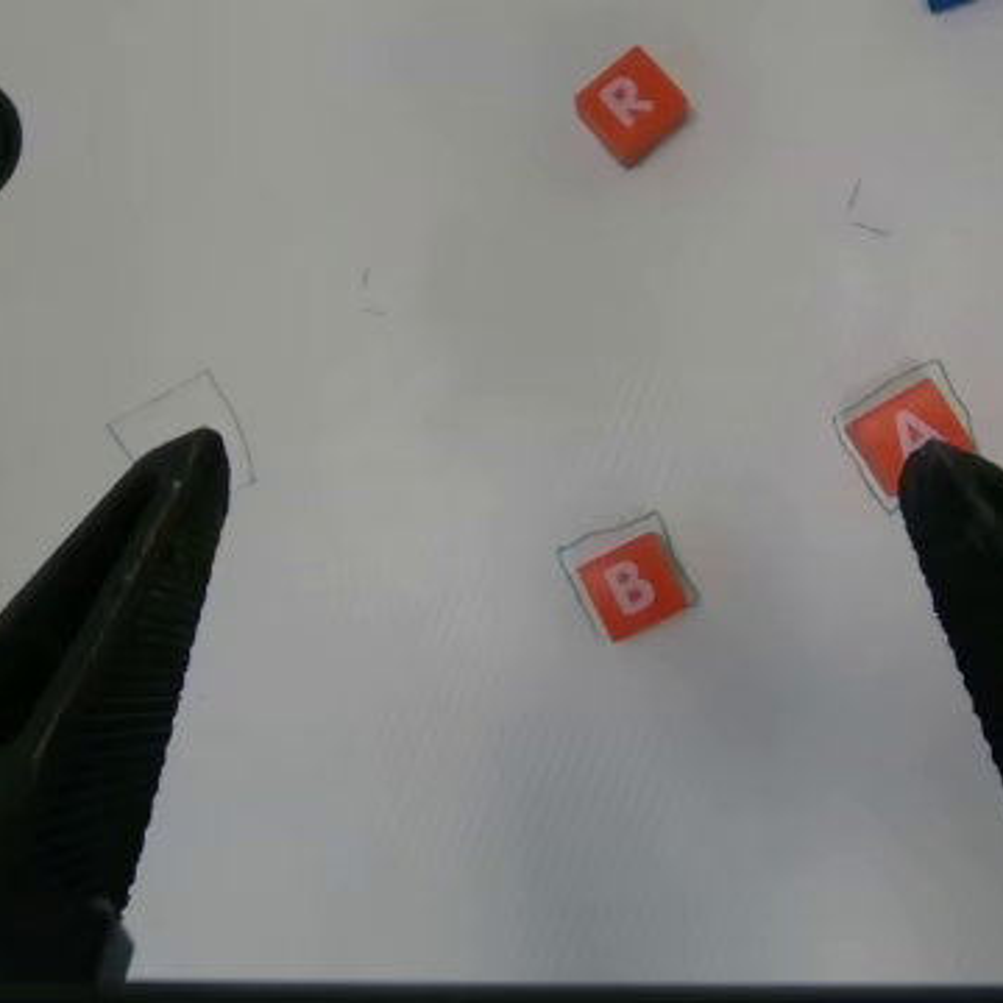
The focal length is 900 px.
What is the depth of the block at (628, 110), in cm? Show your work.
Actual size ≈ 3.2 cm
Edges: (598, 138), (666, 76)
Size in pixels = √((666 - 598)² + (138 - 76)²) = 92 px
Depth = focal length × actual size / size in pixels = 900 × 3.2 / 92 = 31.3 cm
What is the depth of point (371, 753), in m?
0.339
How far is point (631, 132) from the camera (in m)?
0.324
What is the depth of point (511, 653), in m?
0.333
